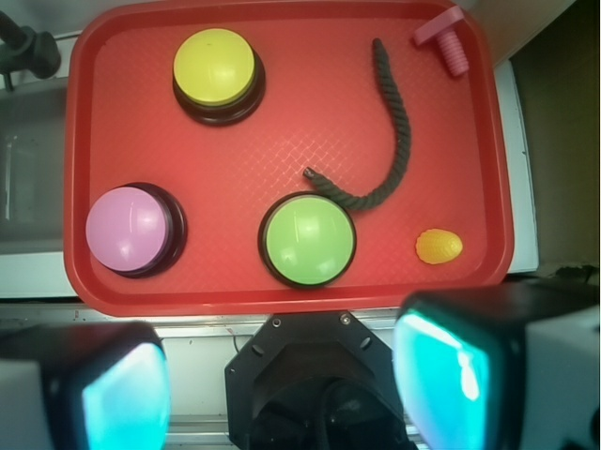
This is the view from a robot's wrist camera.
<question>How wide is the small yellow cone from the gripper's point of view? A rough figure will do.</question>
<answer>4 centimeters.</answer>
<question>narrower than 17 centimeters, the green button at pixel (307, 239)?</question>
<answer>Yes.</answer>
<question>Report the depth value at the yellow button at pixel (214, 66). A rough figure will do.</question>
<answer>26 centimeters.</answer>
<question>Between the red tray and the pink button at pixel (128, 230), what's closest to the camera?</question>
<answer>The pink button.</answer>
